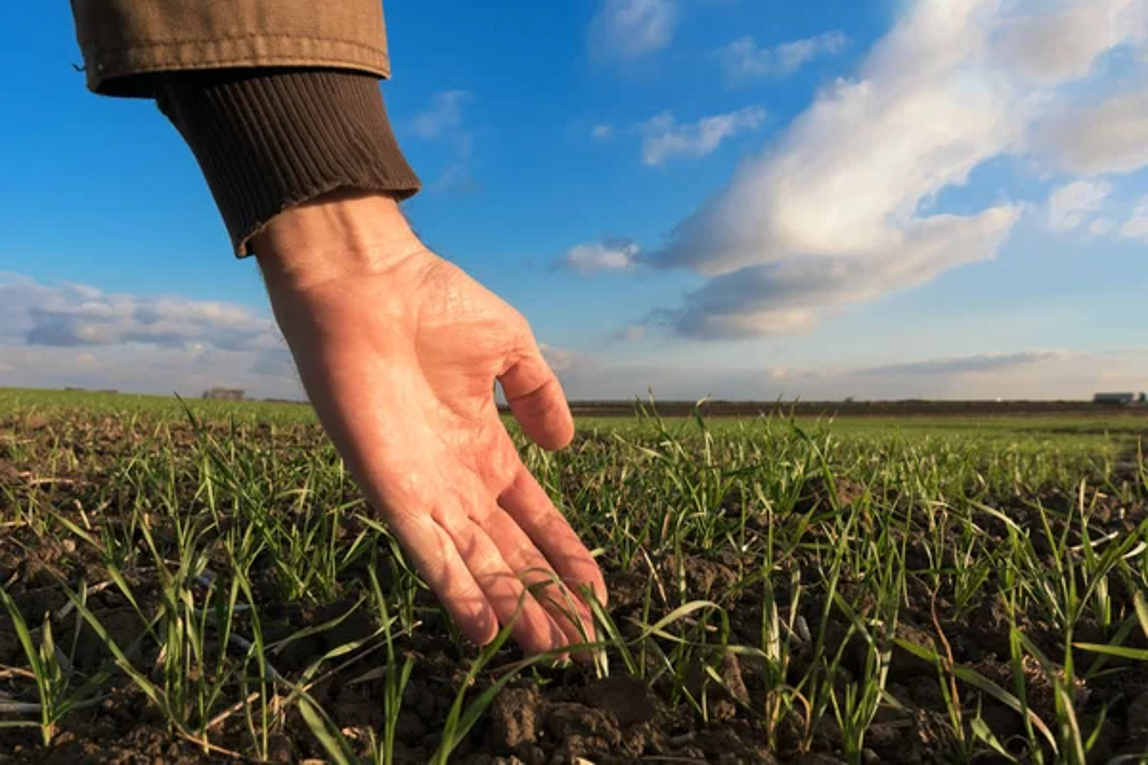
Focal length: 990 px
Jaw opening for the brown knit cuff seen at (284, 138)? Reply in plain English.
It's about 9 centimetres across.
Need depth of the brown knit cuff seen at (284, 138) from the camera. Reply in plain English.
The brown knit cuff seen at (284, 138) sits about 36 centimetres away.
